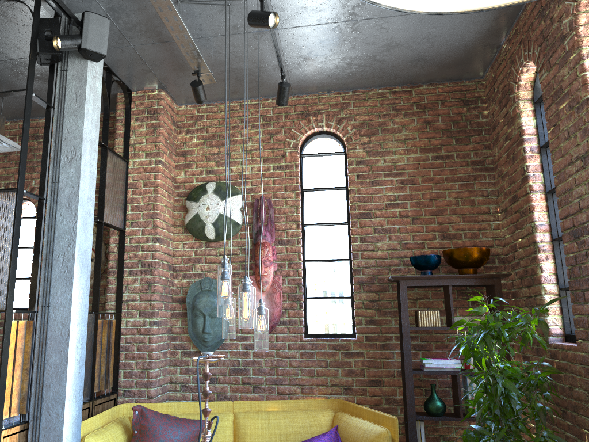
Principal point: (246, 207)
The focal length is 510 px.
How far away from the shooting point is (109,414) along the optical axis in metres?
3.52

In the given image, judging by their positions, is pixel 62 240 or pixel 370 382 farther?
pixel 370 382

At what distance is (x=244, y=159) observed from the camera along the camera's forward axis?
448 cm

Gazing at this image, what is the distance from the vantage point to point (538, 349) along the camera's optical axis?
129 inches

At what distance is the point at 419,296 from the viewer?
13.0ft

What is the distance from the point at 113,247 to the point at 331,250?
182 cm

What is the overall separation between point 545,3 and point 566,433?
249cm

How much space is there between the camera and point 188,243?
14.5ft

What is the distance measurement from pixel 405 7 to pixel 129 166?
145 inches

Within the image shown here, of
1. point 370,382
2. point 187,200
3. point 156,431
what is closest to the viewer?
point 156,431

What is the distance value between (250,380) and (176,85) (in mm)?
2528

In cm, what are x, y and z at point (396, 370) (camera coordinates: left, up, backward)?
(-115, -125, -389)

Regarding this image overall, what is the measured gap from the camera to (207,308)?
415 cm

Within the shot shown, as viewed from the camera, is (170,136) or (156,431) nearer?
(156,431)

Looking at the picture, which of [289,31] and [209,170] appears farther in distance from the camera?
[209,170]

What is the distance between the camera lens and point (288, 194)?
171 inches

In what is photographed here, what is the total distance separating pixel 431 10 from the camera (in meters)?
0.83

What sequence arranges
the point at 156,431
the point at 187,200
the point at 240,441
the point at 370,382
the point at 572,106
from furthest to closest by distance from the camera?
the point at 187,200 → the point at 370,382 → the point at 240,441 → the point at 156,431 → the point at 572,106

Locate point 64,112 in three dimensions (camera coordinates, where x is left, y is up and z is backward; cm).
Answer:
(114, 59, -315)

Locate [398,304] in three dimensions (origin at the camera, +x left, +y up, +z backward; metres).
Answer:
(-1.17, -0.74, -3.87)

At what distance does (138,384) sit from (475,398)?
2393mm

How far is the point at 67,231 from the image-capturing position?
2985 millimetres

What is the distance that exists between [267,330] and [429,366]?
157cm
